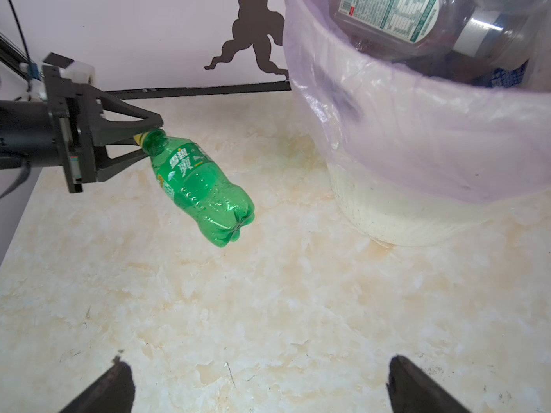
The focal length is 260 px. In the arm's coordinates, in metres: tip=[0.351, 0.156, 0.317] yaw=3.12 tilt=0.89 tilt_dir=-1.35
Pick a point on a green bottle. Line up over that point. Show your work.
Green bottle: pixel (194, 181)
Going straight down, the gripper lands at: (319, 344)
Error right in the image ≈ -0.093 m
Error up in the image ≈ 0.143 m
Image right, in the arm's axes = (cos(yaw), sin(yaw)) = (cos(3.12), sin(3.12)) = (-1.000, 0.022)
Image up, in the arm's axes = (-sin(yaw), cos(yaw)) = (-0.022, -1.000)
Move = error right × image right + error up × image up = -0.093 × (-1.000, 0.022) + 0.143 × (-0.022, -1.000) = (0.090, -0.145) m
Target = tip + move = (0.351, 0.156) + (0.090, -0.145) = (0.441, 0.011) m
Distance to move = √(0.090² + (-0.145)²) = 0.171 m
Lined up before moving (within 0.02 m)? 0.171 ≥ 0.02, so no
